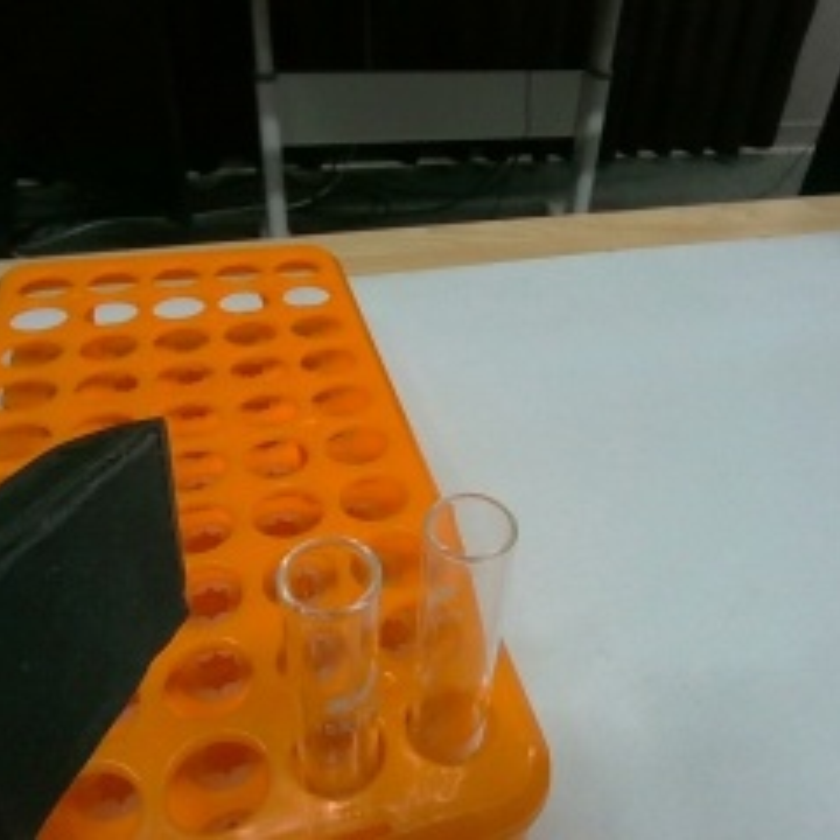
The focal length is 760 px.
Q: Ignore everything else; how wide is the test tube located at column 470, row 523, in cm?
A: 1.4 centimetres
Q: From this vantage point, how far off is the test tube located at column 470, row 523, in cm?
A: 12.9 centimetres
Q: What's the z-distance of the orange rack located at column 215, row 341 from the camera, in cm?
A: 25.4 centimetres
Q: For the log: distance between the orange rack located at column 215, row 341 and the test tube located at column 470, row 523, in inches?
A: 6.3 inches
